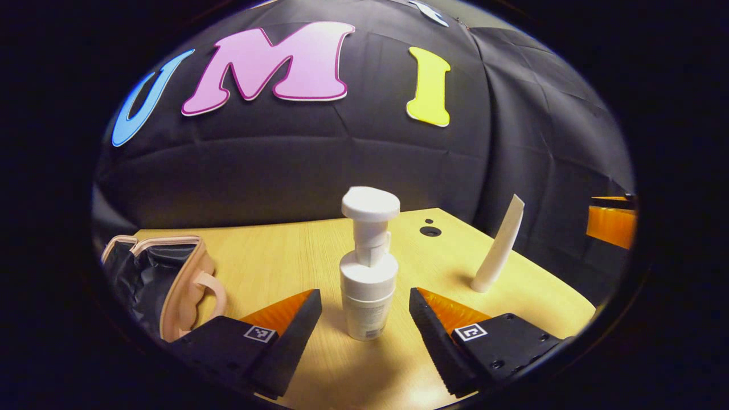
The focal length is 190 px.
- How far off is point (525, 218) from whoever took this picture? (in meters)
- 0.560 m
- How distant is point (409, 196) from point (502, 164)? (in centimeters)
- 45.1 cm
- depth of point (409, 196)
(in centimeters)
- 54.3 cm
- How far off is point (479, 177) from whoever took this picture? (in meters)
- 0.640 m
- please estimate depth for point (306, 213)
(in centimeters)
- 45.0 cm
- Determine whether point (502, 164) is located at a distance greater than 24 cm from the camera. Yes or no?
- Yes
